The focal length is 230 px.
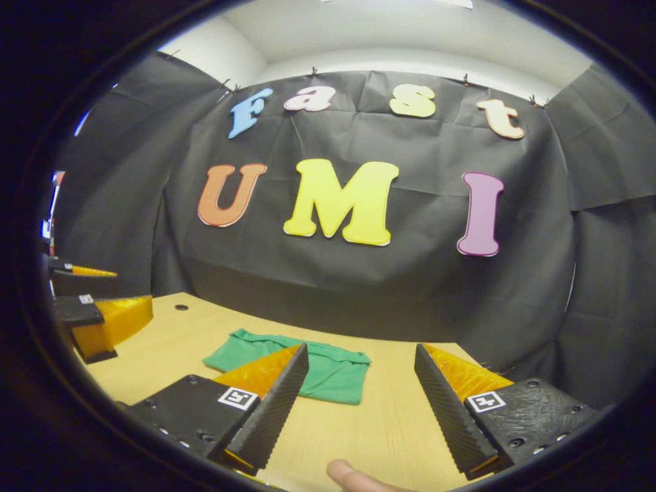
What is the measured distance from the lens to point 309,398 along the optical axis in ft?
1.015

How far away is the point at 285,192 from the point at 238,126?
1.521ft

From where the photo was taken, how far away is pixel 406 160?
64.0 cm

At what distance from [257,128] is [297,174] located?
0.333 meters

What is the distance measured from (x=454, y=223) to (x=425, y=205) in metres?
0.108

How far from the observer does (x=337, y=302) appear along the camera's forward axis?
0.675m

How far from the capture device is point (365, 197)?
2.178 feet

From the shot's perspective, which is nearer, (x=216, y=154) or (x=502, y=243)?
(x=502, y=243)

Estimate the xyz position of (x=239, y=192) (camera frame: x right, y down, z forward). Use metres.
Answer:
(-0.320, -0.222, 0.745)

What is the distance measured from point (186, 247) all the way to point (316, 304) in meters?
0.562

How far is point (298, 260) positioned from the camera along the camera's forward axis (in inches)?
27.41

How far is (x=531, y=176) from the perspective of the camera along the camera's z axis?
508 mm

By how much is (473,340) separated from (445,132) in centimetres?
81.3

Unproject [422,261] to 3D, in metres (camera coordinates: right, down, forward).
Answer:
(0.274, 0.047, 0.612)

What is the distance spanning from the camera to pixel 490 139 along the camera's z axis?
0.563 meters

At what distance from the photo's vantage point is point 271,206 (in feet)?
2.376

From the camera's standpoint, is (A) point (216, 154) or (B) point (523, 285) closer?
(B) point (523, 285)

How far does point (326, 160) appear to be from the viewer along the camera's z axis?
69.9 cm

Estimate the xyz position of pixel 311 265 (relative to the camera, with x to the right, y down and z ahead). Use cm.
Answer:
(-5.1, 6.6, 68.6)

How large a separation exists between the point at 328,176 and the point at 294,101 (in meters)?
0.463
